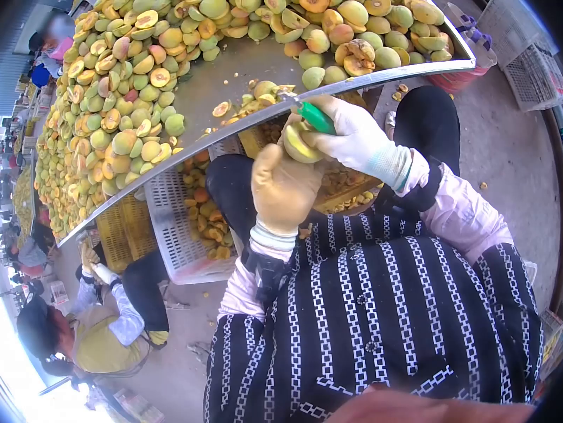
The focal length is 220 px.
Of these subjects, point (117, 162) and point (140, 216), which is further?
point (140, 216)

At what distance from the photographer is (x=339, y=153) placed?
0.748ft

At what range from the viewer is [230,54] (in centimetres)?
45.1

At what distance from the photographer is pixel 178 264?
2.550 ft

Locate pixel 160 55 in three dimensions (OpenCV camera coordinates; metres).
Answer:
(-0.321, -0.426, 0.401)

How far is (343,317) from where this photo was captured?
197 mm

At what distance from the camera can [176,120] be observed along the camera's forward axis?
47.7 centimetres

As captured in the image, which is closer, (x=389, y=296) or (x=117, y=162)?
(x=389, y=296)

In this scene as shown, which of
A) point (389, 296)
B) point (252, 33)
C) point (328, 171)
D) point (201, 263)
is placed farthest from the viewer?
point (201, 263)

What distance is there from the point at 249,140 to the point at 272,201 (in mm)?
392

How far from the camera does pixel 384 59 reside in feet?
1.002

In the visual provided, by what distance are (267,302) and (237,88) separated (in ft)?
1.519

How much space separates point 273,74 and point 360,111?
0.304 metres

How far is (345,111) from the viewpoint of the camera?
0.209m

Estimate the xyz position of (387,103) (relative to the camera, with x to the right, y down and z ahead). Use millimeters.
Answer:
(428, -430, 709)

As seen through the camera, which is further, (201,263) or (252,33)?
(201,263)

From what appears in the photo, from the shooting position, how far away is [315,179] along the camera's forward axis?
0.303m

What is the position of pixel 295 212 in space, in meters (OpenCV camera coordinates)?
(0.018, 0.001, 0.290)

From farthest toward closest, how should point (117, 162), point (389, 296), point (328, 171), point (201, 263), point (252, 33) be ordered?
point (201, 263), point (328, 171), point (117, 162), point (252, 33), point (389, 296)

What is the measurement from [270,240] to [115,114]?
1.789 ft

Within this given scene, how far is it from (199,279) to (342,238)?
0.559 m

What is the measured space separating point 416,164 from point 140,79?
672mm

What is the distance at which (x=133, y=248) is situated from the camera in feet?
2.711
